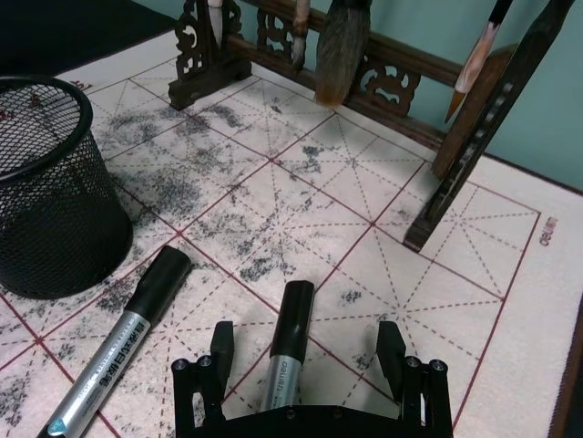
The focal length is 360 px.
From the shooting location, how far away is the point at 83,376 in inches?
6.79

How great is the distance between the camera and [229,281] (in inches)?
8.98

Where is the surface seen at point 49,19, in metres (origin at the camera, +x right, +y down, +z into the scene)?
(-0.298, -0.248, 0.442)

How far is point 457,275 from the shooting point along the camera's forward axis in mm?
241

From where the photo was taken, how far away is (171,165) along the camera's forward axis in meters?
0.289

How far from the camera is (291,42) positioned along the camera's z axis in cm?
28.2

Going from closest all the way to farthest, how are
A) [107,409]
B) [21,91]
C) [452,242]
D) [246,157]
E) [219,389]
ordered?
[219,389] < [107,409] < [21,91] < [452,242] < [246,157]

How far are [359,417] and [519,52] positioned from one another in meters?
0.192

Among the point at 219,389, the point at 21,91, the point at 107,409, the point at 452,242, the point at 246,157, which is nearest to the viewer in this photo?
the point at 219,389

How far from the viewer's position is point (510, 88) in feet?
0.641

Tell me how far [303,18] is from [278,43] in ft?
0.170

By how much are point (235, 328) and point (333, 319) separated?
2.31 inches

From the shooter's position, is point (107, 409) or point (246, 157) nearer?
point (107, 409)

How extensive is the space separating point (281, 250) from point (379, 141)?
154 mm

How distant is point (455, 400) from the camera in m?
0.189

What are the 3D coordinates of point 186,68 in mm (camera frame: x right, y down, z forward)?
(-97, -142, 337)

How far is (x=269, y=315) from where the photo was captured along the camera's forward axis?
0.215m

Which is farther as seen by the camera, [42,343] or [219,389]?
[42,343]

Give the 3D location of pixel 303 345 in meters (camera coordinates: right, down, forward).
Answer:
(0.008, 0.067, 0.191)

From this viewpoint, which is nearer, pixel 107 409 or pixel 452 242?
pixel 107 409

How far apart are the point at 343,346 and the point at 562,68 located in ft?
0.868

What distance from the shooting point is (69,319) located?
20.4 cm

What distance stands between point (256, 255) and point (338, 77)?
0.429 ft
